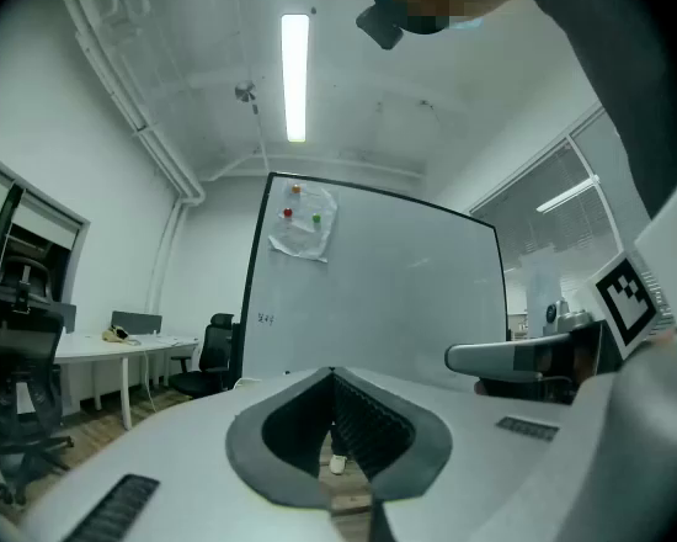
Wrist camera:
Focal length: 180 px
viewer distance to the spot at (284, 304): 0.54 m
nearest to cam (the spot at (230, 222)|the spot at (305, 287)): the spot at (305, 287)
the spot at (230, 222) to the spot at (379, 340) straight line: 2.67 m
extra depth of the spot at (191, 173) over the spot at (379, 340): 1.32 m
the spot at (405, 191) camera depth: 2.83 m
depth at the spot at (217, 149): 2.24 m
